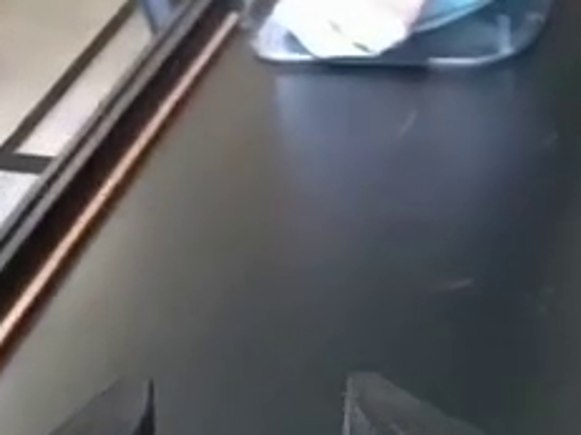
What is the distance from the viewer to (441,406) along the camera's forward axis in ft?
0.882

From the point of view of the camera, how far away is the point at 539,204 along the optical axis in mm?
325

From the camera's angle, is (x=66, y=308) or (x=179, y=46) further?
(x=179, y=46)

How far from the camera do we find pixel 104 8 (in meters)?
2.664

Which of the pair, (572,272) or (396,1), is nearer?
(572,272)

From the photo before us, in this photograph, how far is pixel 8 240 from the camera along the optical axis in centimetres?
36.4

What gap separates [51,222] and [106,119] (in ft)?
0.231

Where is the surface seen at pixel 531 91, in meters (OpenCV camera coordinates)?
(0.104, -0.054, 0.376)

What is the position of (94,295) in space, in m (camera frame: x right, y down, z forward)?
(-0.085, 0.034, 0.346)

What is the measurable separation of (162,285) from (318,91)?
0.450ft

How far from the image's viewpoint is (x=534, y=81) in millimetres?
380

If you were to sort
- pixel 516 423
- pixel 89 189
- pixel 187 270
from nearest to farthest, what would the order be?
pixel 516 423 < pixel 187 270 < pixel 89 189

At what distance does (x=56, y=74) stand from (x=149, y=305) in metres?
2.243

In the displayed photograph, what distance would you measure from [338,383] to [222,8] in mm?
283

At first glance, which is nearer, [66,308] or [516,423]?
[516,423]

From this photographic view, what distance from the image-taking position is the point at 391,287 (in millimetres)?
312

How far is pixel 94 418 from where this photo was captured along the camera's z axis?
8.6cm

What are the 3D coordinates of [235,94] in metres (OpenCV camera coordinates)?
(-0.030, -0.064, 0.435)

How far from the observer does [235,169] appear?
38.7 cm

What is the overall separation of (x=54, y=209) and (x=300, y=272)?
127mm

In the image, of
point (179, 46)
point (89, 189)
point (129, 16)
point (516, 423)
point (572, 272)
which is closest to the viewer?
point (516, 423)

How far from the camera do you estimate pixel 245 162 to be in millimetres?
389

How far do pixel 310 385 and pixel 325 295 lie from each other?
4.2cm
